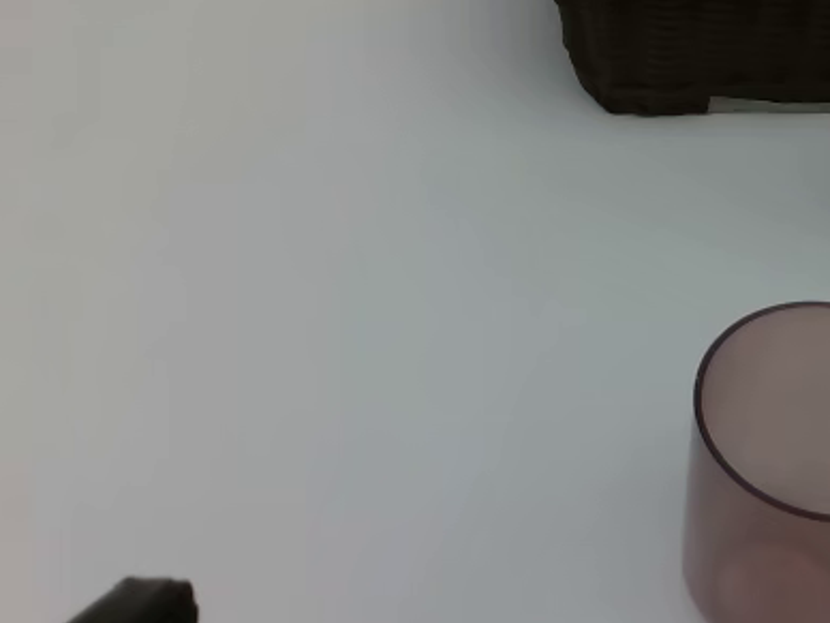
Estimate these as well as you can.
As the camera sees it, are both 'the gripper isn't left of the cup' and 'the cup isn't right of the gripper' true?
no
In the unaltered camera image, is the cup to the right or left of the gripper?
right
